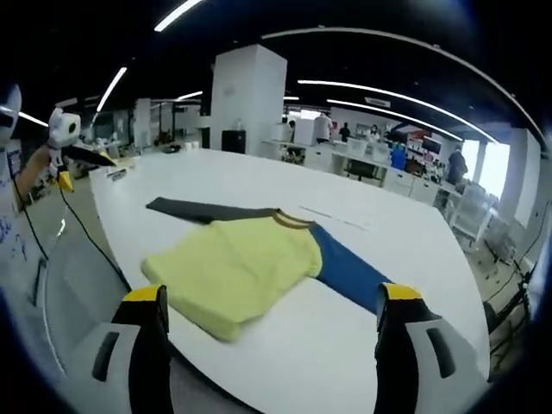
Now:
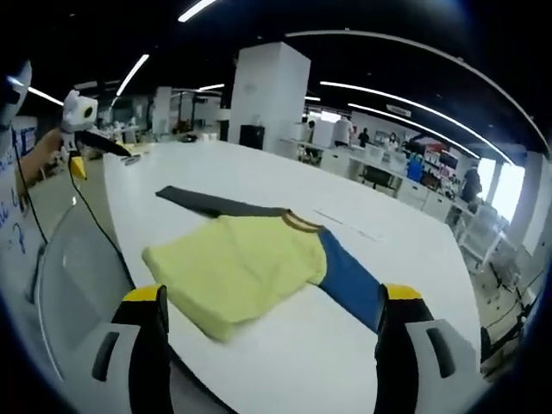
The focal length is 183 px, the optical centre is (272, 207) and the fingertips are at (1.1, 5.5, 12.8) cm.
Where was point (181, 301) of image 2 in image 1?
[183, 306]
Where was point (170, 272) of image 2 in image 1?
[169, 280]
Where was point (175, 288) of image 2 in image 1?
[176, 295]
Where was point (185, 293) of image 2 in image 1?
[186, 299]
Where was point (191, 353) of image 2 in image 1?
[197, 353]
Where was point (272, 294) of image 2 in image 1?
[273, 291]
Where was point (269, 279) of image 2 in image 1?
[268, 276]
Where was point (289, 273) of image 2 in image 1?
[286, 269]
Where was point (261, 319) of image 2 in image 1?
[264, 316]
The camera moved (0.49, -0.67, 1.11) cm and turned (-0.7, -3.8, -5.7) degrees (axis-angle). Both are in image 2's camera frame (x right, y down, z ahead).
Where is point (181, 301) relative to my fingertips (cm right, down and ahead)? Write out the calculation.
In image 1: (183, 306)
Lens distortion: too large to triangulate
Depth ~ 24.8 cm
Right of the camera ~ -15.1 cm
Down from the camera ~ 15.6 cm
From the fingertips = (right, down, depth) - fingertips = (-15.1, 15.6, 24.8) - (1.1, 5.5, 12.8) = (-16.2, 10.1, 12.0) cm
Between the fingers? no
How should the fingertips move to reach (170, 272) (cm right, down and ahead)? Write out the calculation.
In image 1: (169, 280)
Lens distortion: too large to triangulate
Depth ~ 29.1 cm
Right of the camera ~ -19.3 cm
Down from the camera ~ 12.3 cm
From the fingertips = (right, down, depth) - fingertips = (-19.3, 12.3, 29.1) - (1.1, 5.5, 12.8) = (-20.4, 6.8, 16.3) cm
Between the fingers? no
